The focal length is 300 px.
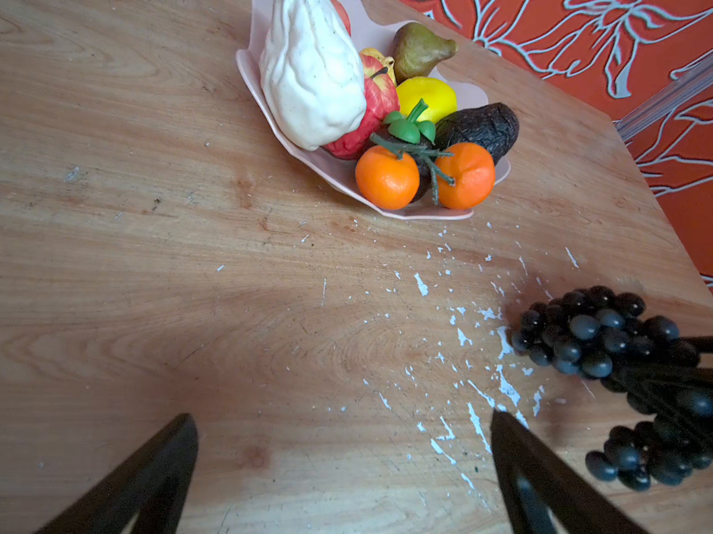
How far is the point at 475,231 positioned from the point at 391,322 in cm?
15.6

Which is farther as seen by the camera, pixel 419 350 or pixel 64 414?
pixel 419 350

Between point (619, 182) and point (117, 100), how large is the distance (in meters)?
0.753

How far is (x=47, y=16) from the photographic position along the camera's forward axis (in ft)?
0.684

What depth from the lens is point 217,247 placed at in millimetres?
201

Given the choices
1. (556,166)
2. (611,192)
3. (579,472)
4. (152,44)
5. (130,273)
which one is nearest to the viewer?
(130,273)

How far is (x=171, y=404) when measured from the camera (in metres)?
0.158

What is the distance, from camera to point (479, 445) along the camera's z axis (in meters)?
0.232

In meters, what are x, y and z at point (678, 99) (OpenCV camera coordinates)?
(0.682, -0.334, 0.666)

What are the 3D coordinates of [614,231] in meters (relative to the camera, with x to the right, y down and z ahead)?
(0.391, -0.051, 0.477)

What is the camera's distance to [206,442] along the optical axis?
0.520ft

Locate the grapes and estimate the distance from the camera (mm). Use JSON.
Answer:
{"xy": [592, 332], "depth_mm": 243}

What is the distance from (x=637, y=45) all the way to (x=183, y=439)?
0.903 metres

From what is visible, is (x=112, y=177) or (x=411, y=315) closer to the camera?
(x=112, y=177)

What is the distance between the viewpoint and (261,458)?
0.167 meters

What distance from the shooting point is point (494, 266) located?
32.2cm

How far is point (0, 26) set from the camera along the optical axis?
191 mm

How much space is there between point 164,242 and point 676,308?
2.138ft
